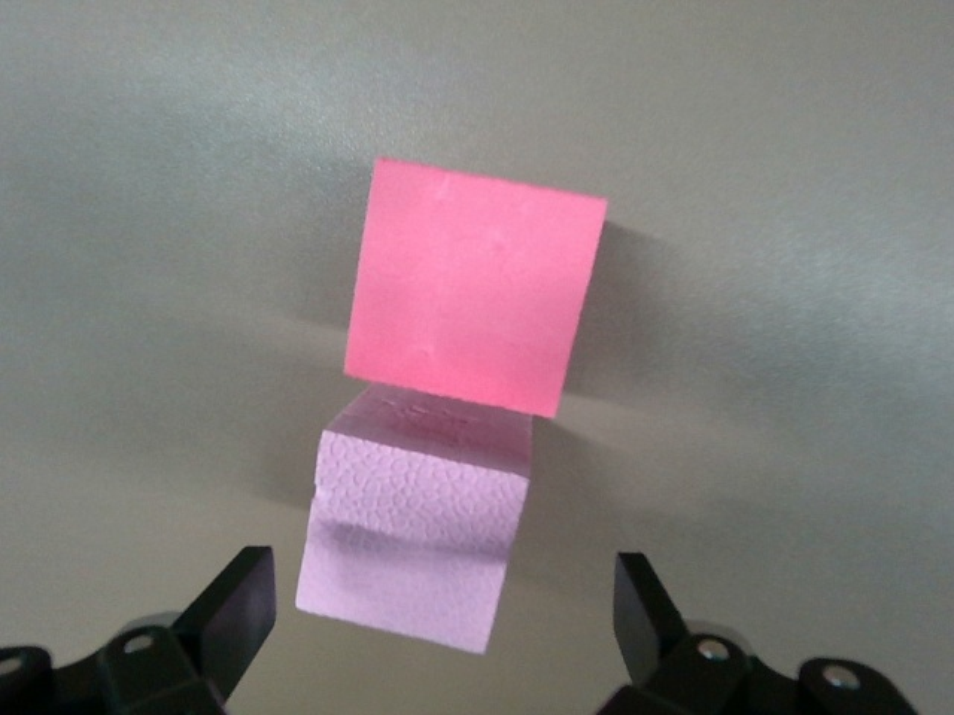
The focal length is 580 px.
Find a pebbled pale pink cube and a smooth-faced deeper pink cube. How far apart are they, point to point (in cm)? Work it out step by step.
Pebbled pale pink cube: pixel (415, 538), depth ≈ 16.6 cm
Smooth-faced deeper pink cube: pixel (473, 285), depth ≈ 15.2 cm
Difference in the image plane ≈ 7.3 cm
Depth difference = 16.6 − 15.2 = 1.4 cm
Total distance = √(difference in the image plane² + depth difference²) = √(7.3² + 1.4²) = 7.4 cm
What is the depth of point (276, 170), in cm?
20.8
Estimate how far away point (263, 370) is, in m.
0.23
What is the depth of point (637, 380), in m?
0.21
